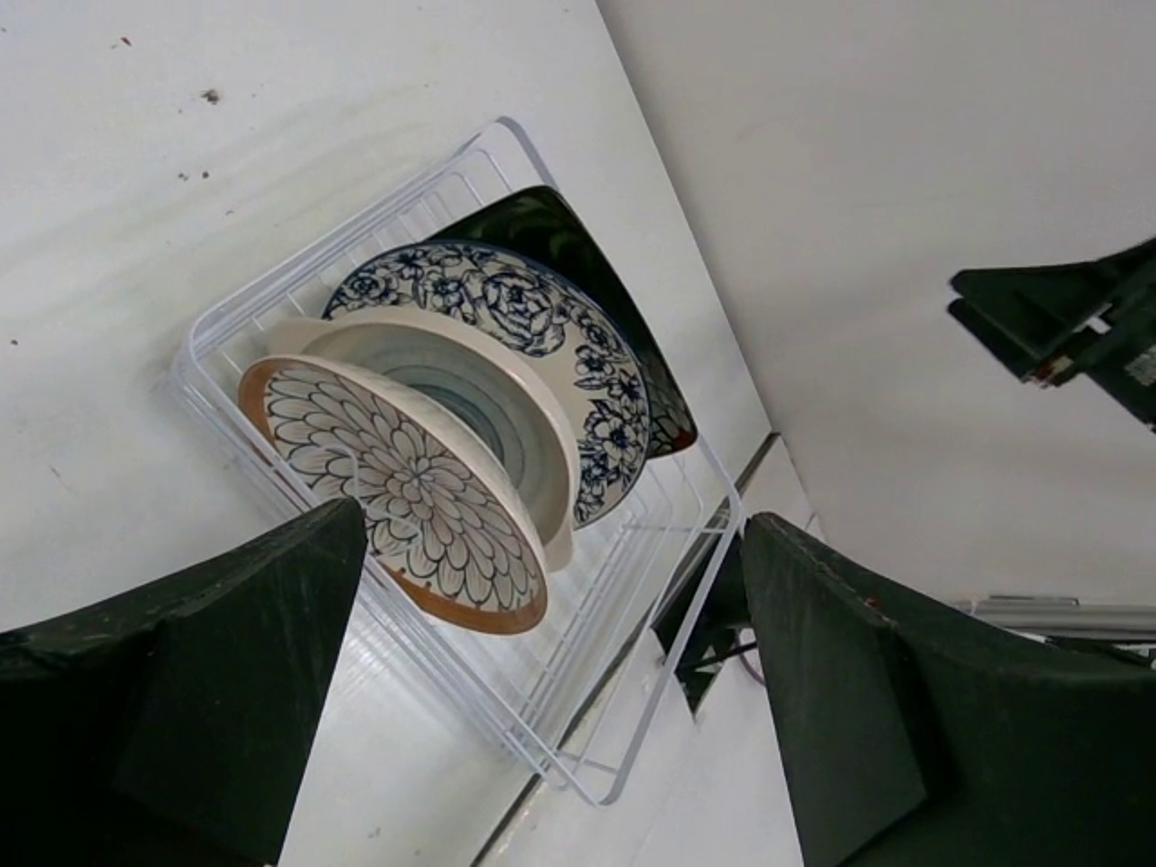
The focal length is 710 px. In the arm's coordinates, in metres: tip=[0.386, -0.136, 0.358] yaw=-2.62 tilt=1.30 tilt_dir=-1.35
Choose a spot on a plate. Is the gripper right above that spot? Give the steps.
Plate: pixel (358, 434)
Spot straight below the gripper: (102, 591)
Gap right in the image: about 0.090 m
Gap up in the image: about 0.089 m
Image right, in the arm's axes = (cos(yaw), sin(yaw)) = (cos(-2.62), sin(-2.62)) = (-0.867, -0.498)
Image up, in the arm's axes = (-sin(yaw), cos(yaw)) = (0.498, -0.867)
Move = gap right * image right + gap up * image up = 0.090 * (-0.867, -0.498) + 0.089 * (0.498, -0.867) = (-0.034, -0.122) m
Goal = tip + move = (0.386, -0.136) + (-0.034, -0.122) = (0.352, -0.258) m
Length of the move = sqrt((-0.034)^2 + (-0.122)^2) = 0.127 m
Lined up (within 0.02 m)? 0.127 >= 0.02, so no
